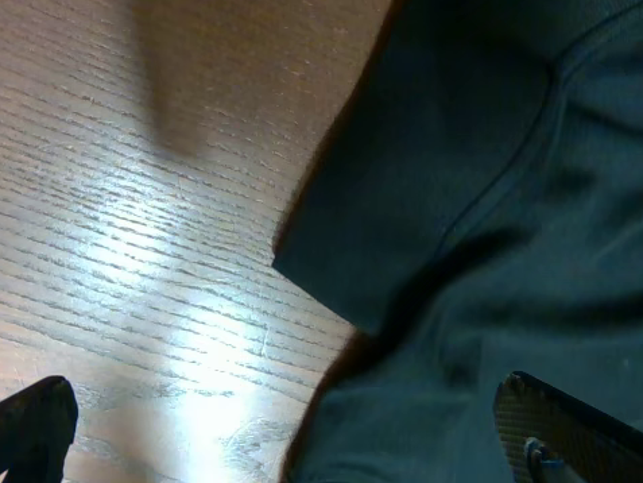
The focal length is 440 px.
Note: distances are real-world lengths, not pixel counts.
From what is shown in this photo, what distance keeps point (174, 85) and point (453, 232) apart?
12.6 centimetres

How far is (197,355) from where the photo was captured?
19.3cm

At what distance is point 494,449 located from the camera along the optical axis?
255 mm

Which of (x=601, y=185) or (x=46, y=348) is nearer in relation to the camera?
(x=46, y=348)

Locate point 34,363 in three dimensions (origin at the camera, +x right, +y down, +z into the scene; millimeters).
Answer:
(-124, 53, 178)

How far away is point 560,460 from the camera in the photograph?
7.8cm

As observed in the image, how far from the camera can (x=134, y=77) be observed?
14.3 cm

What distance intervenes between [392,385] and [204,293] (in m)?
0.10

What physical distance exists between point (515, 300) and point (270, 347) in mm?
117

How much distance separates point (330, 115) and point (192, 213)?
6.4 cm

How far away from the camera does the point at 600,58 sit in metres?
0.17

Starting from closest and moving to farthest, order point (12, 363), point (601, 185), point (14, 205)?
point (14, 205)
point (12, 363)
point (601, 185)

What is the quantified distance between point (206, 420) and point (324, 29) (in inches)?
7.05

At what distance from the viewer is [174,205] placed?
0.16m

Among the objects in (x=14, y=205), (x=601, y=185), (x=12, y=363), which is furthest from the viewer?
(x=601, y=185)

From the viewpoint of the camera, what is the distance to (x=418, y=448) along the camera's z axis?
0.797 feet

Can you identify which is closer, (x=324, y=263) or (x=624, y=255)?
(x=324, y=263)

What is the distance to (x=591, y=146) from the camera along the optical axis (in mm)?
189

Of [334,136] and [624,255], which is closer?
[334,136]

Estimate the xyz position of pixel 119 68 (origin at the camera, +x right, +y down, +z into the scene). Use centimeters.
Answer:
(-6.8, -5.8, 14.1)

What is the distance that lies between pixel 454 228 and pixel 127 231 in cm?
13.4

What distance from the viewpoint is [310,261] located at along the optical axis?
0.604 ft

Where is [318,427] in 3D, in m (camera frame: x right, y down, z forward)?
(-0.002, 0.094, 0.222)
